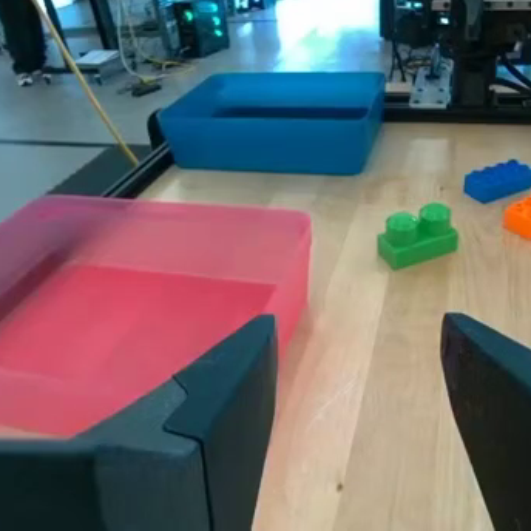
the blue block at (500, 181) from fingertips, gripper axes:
Right 17.4 cm, down 4.2 cm and forward 39.7 cm.
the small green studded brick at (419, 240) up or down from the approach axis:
Down.
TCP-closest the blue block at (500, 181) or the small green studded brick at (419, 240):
The small green studded brick.
